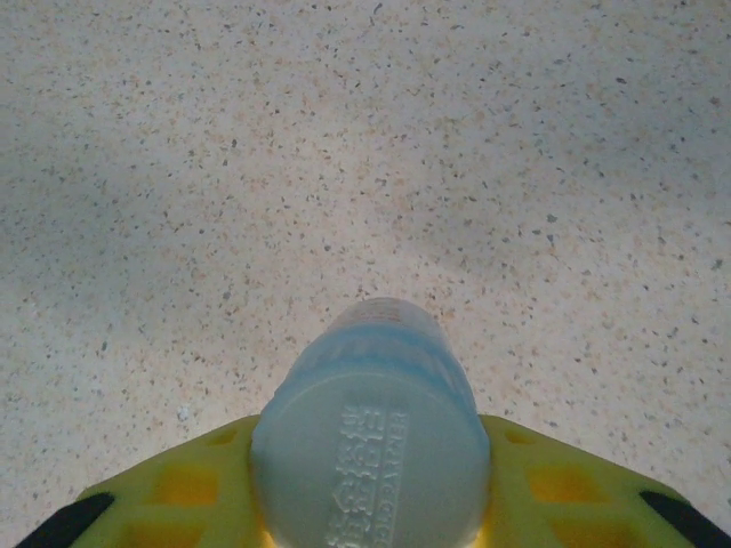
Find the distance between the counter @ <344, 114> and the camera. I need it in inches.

around 9.2 in

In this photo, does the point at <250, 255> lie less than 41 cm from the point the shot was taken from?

yep

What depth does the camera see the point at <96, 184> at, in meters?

around 0.266 m

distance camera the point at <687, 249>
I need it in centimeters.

around 19.6 cm

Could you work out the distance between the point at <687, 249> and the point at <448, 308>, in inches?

around 4.3 in

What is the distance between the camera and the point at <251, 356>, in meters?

around 0.242 m

